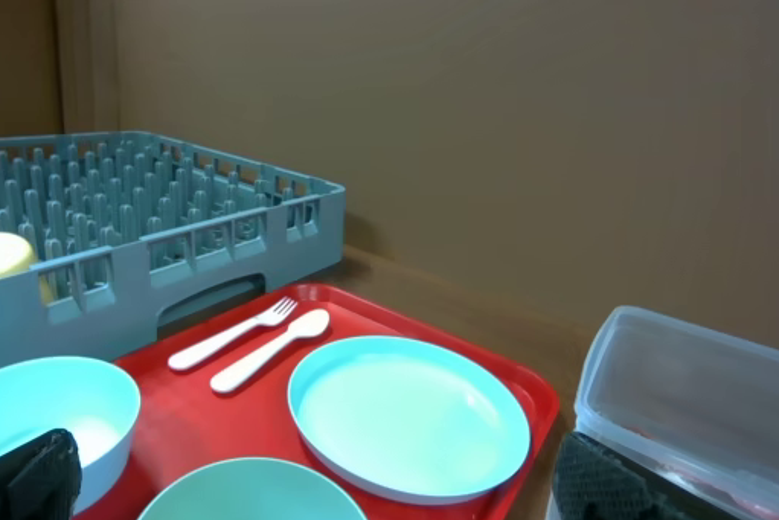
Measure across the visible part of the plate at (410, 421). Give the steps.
Physical size: about 18.0 cm
Edge pixels: (288, 386), (527, 454)
Apparent size = sqrt((527 - 288)^2 + (454 - 386)^2) = 248 px
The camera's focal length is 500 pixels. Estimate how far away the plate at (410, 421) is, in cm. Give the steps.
Depth = focal length * physical size / apparent size = 500 * 18.0 / 248 = 36.3 cm
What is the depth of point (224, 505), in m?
0.27
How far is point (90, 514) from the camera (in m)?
0.29
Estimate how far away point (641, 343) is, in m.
0.37
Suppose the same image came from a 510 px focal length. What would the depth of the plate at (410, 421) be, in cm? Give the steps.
Depth = focal length * physical size / apparent size = 510 * 18.0 / 248 = 37.0 cm
